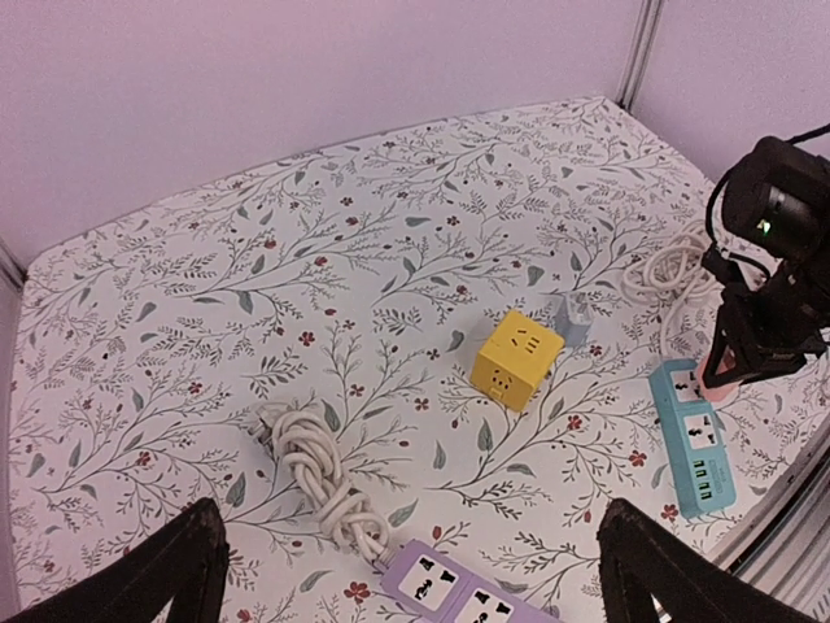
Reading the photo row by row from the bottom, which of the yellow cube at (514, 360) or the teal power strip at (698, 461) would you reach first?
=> the teal power strip
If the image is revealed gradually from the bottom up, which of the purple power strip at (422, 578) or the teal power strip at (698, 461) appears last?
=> the teal power strip
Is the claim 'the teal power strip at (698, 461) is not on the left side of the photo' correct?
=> yes
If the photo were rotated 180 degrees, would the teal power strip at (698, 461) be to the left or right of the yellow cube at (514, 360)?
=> left
